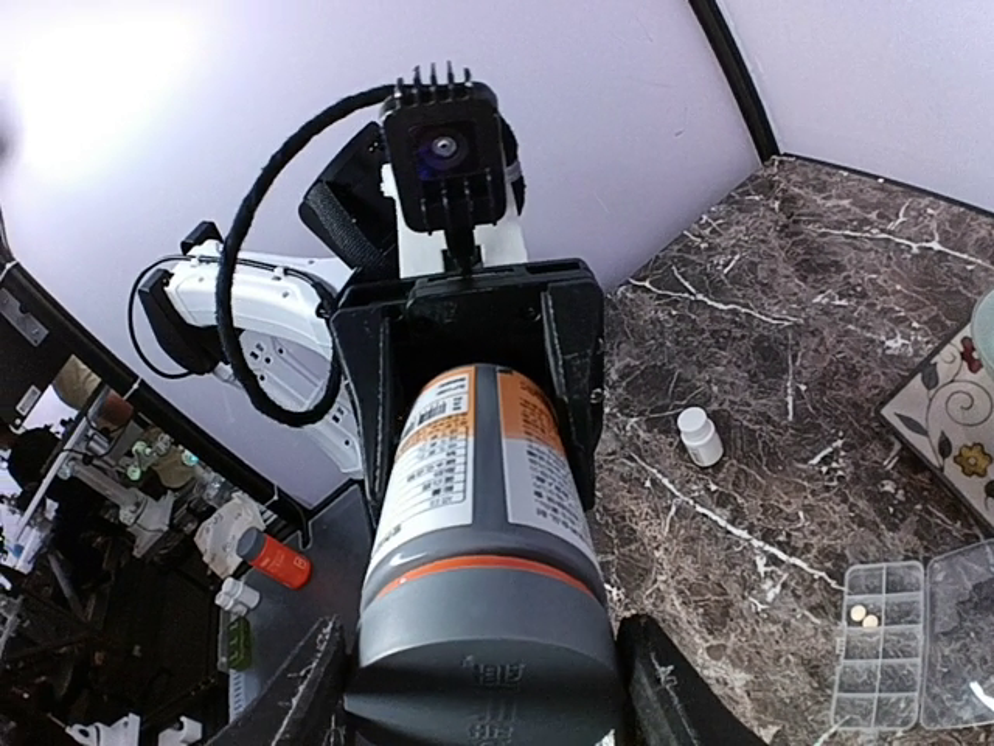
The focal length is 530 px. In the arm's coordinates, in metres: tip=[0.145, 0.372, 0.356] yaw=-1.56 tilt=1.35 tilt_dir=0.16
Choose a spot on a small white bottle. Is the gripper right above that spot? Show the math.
Small white bottle: at (699, 434)
Spot straight below the gripper: (484, 644)
Offset right in the image ≈ 0.033 m
Offset up in the image ≈ 0.274 m
Image right, in the arm's axes = (cos(yaw), sin(yaw)) = (cos(-1.56), sin(-1.56)) = (0.011, -1.000)
Image up, in the arm's axes = (-sin(yaw), cos(yaw)) = (1.000, 0.011)
Move = offset right * image right + offset up * image up = 0.033 * (0.011, -1.000) + 0.274 * (1.000, 0.011) = (0.274, -0.030) m
New position = tip + move = (0.145, 0.372) + (0.274, -0.030) = (0.419, 0.342) m
Length of the move = sqrt(0.274^2 + (-0.030)^2) = 0.276 m
Lined up (within 0.02 m)? 0.276 >= 0.02, so no
